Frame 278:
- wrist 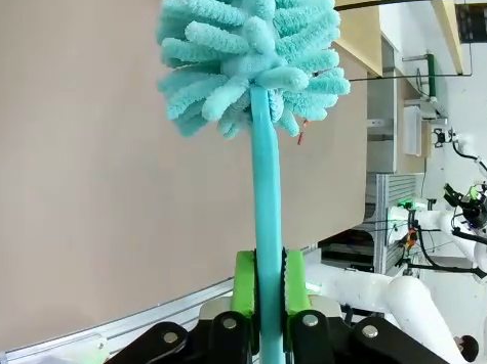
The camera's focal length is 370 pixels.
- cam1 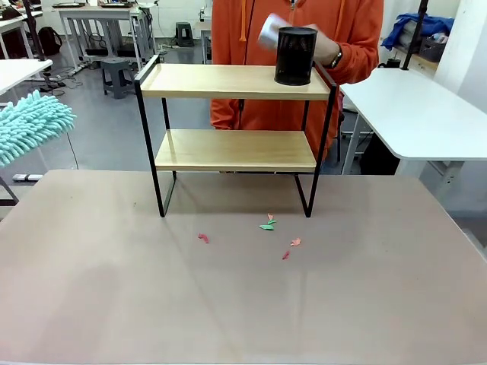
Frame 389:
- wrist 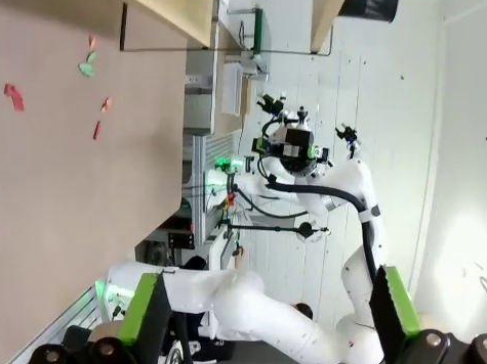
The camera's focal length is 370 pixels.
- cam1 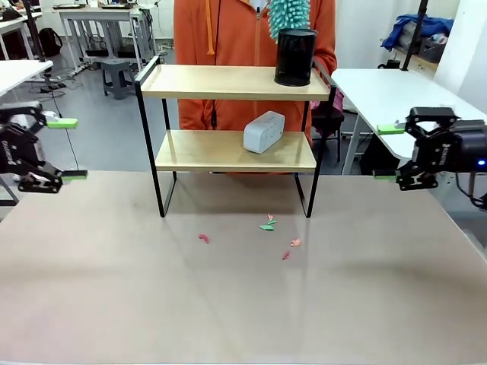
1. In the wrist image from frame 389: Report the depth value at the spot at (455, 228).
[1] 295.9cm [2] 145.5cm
[1] 295.9cm
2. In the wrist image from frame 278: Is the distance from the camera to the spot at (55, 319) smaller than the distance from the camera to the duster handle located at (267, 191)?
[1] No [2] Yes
[1] No
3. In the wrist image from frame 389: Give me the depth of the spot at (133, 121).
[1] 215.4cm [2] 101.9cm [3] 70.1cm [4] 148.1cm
[3] 70.1cm
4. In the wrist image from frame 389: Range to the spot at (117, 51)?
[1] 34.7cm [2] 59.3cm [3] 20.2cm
[2] 59.3cm
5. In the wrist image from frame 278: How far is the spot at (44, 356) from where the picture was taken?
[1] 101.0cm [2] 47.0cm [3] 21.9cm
[2] 47.0cm
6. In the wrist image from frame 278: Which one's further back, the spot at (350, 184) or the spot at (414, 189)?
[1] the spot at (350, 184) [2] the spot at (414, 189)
[2] the spot at (414, 189)
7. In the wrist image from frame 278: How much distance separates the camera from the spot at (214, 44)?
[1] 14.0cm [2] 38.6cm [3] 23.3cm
[1] 14.0cm
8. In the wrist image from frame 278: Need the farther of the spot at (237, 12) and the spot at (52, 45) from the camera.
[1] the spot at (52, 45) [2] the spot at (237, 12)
[1] the spot at (52, 45)
